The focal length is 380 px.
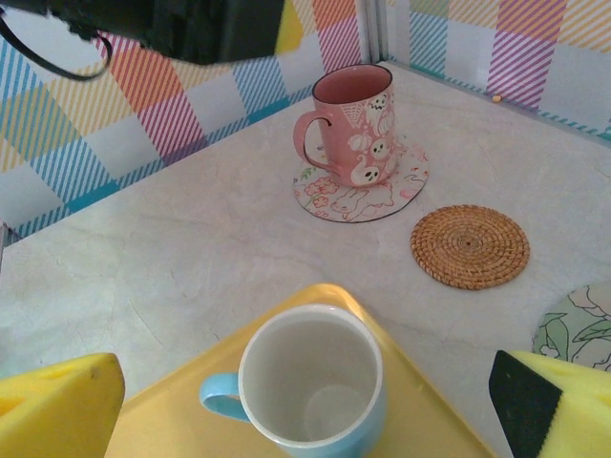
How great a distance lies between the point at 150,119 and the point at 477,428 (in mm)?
605

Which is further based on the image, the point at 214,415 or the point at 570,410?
the point at 214,415

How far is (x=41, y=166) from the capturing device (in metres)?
0.57

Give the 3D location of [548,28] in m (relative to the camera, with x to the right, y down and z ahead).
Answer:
(0.301, -0.246, 0.453)

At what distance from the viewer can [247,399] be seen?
20.8 cm

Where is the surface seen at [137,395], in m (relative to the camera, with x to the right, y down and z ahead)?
(-0.143, 0.145, 0.325)

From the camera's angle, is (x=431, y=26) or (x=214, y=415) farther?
(x=431, y=26)

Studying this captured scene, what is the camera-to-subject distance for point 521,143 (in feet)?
1.50

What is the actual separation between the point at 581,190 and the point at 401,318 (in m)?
0.24

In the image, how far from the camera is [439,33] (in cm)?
59.8

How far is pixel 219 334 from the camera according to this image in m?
0.36

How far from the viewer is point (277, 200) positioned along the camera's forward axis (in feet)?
1.59

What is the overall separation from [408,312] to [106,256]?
381 mm

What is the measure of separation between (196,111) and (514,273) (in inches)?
21.30

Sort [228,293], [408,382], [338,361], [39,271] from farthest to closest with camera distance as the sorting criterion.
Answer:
[39,271] > [228,293] > [408,382] > [338,361]

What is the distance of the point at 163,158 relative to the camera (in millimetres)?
662

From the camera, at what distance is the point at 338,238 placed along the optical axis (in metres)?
0.42

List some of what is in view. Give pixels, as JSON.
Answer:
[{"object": "blue handle", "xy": [223, 396]}]
